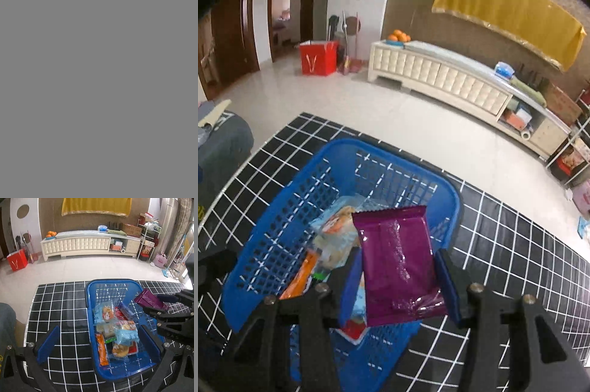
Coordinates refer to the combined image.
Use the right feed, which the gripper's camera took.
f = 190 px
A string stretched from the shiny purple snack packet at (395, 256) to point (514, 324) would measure 7.9 cm.
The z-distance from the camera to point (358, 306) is 18.2 cm.
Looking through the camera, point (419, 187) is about 22.3 cm away.
